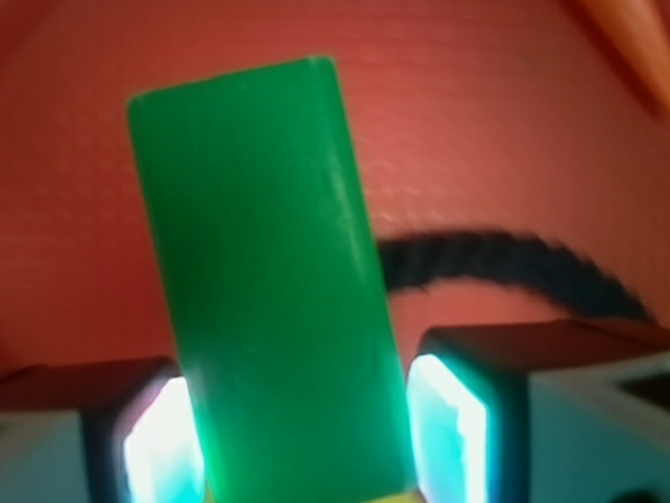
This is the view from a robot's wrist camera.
the camera and pixel (418, 318) more than 200mm apart? (yes/no)
no
Quick check: how far is pixel (510, 204) from pixel (418, 318)? Reply in plain English.
Looks like 48mm.
how far away is pixel (473, 24) from the camera in this shot
Reply in plain English.
That's 122mm.
